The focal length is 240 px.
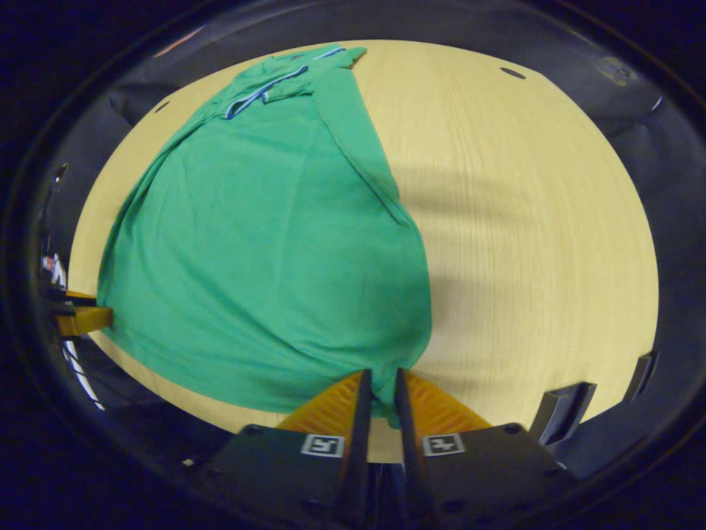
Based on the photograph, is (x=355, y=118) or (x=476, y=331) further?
(x=355, y=118)

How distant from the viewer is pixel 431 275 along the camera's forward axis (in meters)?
0.140

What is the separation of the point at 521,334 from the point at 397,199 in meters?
0.136

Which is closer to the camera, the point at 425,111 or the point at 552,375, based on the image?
the point at 552,375

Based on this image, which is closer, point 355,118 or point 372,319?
point 372,319

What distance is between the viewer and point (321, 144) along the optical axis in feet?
0.566

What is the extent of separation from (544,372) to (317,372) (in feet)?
0.534

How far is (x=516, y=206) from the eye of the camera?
143 mm

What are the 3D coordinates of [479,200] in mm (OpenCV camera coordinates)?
(91, -54, 148)

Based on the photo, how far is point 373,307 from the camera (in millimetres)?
140

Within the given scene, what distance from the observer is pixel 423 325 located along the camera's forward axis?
133 millimetres

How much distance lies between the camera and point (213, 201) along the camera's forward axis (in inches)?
6.67

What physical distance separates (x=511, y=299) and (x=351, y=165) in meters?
0.157

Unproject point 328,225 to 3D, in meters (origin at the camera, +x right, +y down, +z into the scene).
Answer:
(-0.017, -0.029, 0.154)

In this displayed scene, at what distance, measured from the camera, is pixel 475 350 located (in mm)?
125

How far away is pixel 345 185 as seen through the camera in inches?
6.28

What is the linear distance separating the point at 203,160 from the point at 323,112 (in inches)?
5.26

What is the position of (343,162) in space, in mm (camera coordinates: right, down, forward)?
(-9, -89, 165)

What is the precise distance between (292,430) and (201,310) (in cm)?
12.7

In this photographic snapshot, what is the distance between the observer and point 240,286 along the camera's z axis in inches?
5.98

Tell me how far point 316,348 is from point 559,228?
0.210 metres
